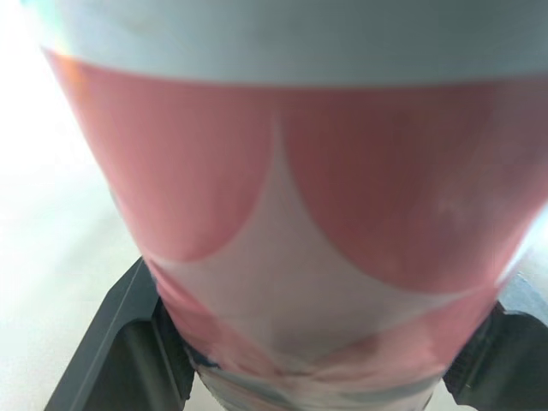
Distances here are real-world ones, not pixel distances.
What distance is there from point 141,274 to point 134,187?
0.020 m

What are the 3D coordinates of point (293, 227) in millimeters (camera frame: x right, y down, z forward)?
(3, 3, 49)

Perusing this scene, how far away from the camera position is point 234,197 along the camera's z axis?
0.161 feet

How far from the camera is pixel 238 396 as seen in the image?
6.6cm

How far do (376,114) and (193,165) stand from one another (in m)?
0.026

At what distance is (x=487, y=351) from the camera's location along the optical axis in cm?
6.3

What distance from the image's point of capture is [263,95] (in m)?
0.044

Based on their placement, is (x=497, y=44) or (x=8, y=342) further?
(x=8, y=342)

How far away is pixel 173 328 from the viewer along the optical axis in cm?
6.4

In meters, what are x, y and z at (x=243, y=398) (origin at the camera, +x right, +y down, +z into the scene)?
(-0.006, 0.038, 0.066)

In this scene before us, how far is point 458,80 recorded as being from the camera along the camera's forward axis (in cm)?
4.3

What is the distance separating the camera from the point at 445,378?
0.069m

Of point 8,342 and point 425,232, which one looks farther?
point 8,342

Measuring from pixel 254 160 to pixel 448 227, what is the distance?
0.103ft

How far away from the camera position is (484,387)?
64 mm

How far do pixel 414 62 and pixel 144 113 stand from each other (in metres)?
0.038

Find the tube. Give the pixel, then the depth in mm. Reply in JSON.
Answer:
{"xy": [292, 214], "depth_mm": 48}
